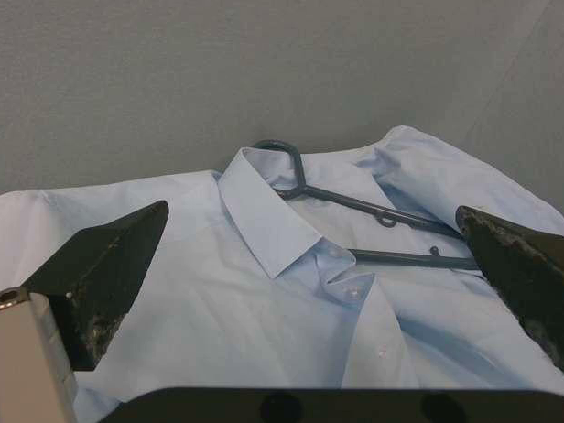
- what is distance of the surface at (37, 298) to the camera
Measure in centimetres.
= 9.5
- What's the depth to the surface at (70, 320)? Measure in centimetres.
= 9.7
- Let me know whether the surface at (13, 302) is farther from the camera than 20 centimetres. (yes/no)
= no
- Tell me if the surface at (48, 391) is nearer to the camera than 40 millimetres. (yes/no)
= no
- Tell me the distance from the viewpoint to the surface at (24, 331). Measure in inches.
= 3.4
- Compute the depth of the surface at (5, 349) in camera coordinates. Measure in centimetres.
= 8.0
